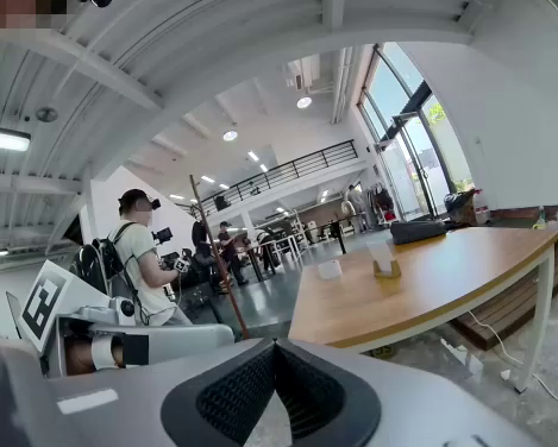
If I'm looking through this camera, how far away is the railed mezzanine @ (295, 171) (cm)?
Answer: 671.3 centimeters
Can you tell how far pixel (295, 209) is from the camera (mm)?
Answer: 6984 millimeters
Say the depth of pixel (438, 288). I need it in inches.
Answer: 14.0 inches
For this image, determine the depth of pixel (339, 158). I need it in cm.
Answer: 655.6 centimeters
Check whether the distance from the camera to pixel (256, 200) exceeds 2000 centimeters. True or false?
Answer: False
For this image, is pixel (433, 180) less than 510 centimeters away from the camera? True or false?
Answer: True
